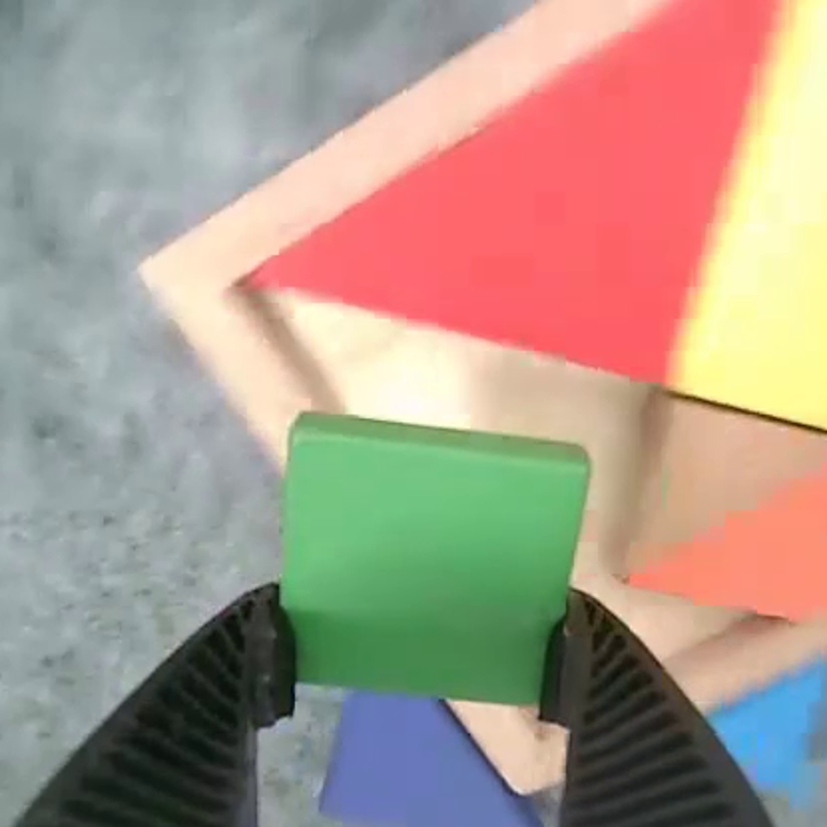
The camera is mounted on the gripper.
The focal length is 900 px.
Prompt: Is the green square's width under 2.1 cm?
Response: no

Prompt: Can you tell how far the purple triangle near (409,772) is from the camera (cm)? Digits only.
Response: 18

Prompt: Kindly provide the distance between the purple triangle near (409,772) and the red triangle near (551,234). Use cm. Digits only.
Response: 11

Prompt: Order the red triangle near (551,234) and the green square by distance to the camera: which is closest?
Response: green square

